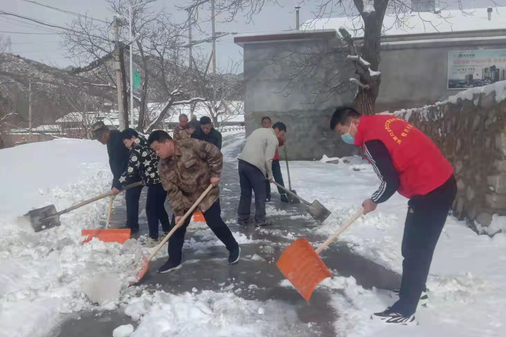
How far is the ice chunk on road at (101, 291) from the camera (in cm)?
363.1
